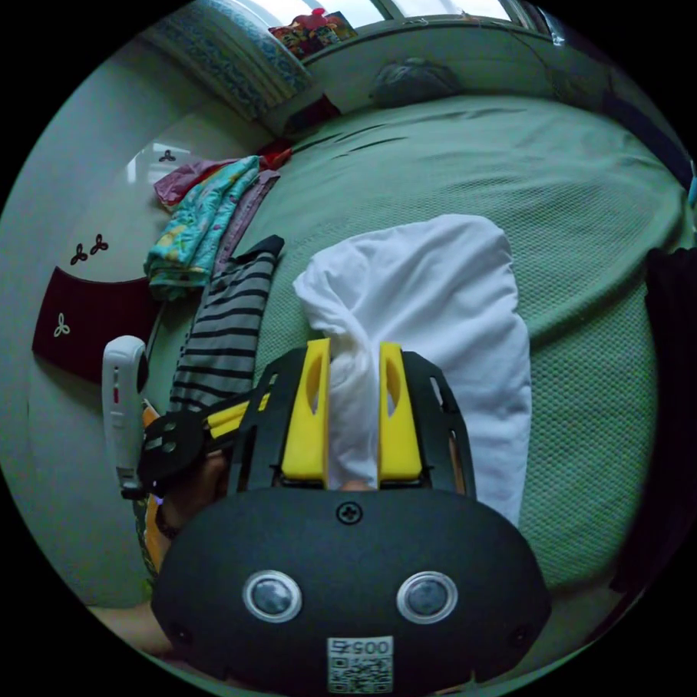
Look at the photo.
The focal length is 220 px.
[request] Range to the surface at (222, 293)?
[reply] 437mm
[request] From where the camera sits, does the surface at (508, 424) lie nearer than the surface at (358, 224)? (Y/N)
[reply] Y
[request] Depth to the surface at (469, 292), please.
[reply] 220mm
[request] Which is closer to the camera if you compare the surface at (468, 404) and the surface at (189, 206)?
[reply] the surface at (468, 404)
[request] I want to know how far the surface at (222, 293) is from the surface at (469, 292).
[reply] 482mm
[request] What is the distance between the camera and the surface at (414, 305)?
[reply] 247mm
